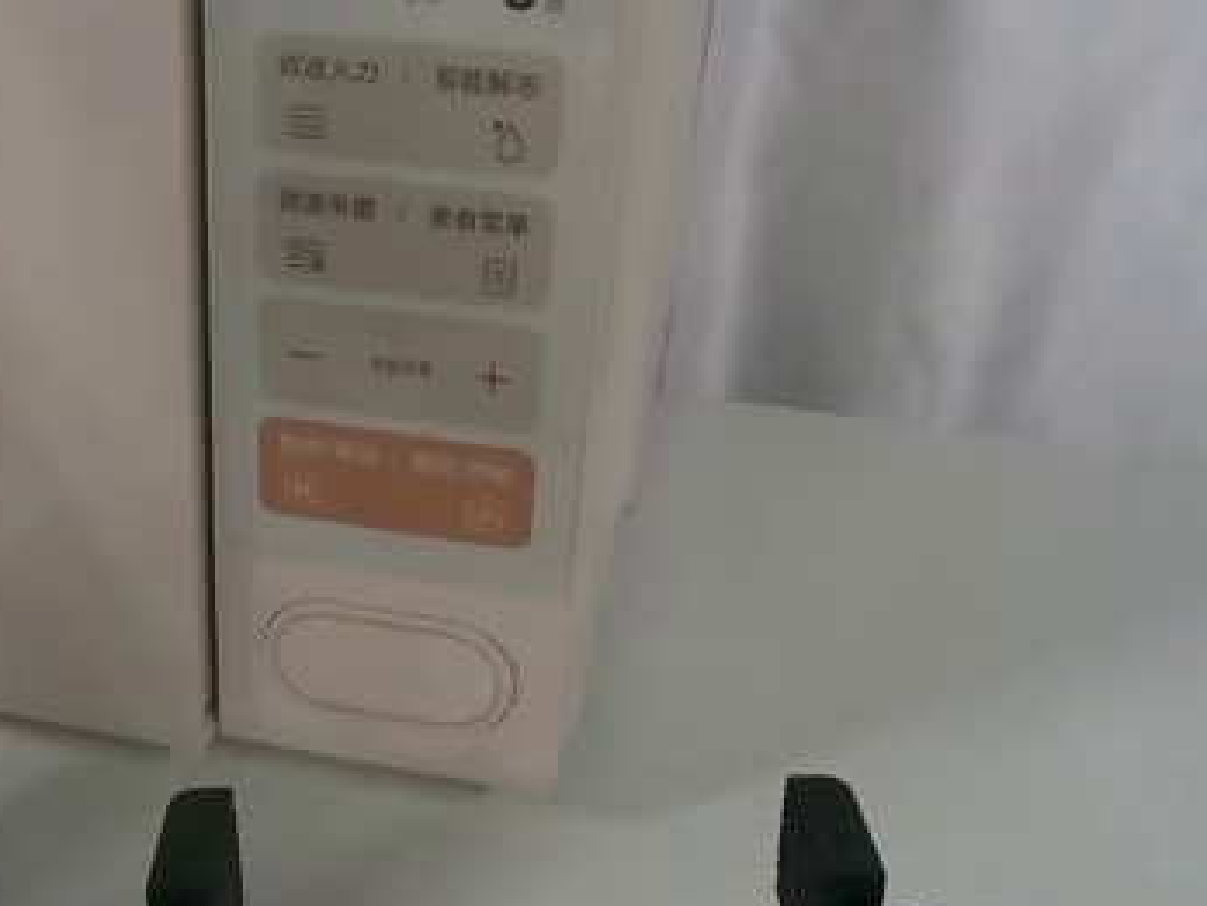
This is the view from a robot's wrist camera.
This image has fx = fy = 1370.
est. length of the button ... 57 mm
the button z-depth ... 304 mm
